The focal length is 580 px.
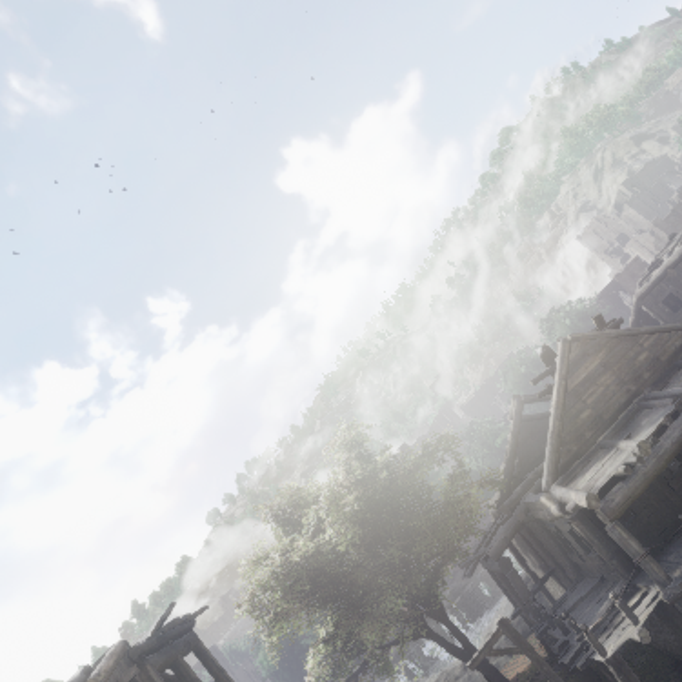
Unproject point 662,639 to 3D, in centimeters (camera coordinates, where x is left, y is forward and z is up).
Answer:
(-982, 1886, -880)

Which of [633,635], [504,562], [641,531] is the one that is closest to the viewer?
[633,635]

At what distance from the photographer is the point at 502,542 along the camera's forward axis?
2267 cm

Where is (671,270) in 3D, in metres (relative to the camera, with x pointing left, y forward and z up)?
(-16.48, 28.05, 3.65)

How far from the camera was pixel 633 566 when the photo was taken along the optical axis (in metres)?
17.8

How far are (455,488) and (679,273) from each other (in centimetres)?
1515

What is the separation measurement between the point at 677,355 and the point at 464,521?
11.3 meters

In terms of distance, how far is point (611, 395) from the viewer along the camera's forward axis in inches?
788

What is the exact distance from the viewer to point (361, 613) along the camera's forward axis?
86.7 feet

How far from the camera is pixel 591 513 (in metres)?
18.7

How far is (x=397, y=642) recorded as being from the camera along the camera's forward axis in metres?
29.6

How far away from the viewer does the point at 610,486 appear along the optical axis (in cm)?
1883

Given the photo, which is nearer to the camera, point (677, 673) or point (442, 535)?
point (677, 673)

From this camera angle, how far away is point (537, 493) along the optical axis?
23399mm

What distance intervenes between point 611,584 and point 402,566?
1421 centimetres

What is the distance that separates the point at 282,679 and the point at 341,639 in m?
43.2

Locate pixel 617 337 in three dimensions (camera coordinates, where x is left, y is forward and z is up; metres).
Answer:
(-9.87, 20.52, 0.26)

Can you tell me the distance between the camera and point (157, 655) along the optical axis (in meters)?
18.9

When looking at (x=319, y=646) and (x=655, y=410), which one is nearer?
(x=655, y=410)

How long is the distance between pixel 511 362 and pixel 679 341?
51.4 m

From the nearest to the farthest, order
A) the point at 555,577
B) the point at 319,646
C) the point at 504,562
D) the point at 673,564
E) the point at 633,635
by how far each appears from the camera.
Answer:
1. the point at 633,635
2. the point at 673,564
3. the point at 504,562
4. the point at 555,577
5. the point at 319,646

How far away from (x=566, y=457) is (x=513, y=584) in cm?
591
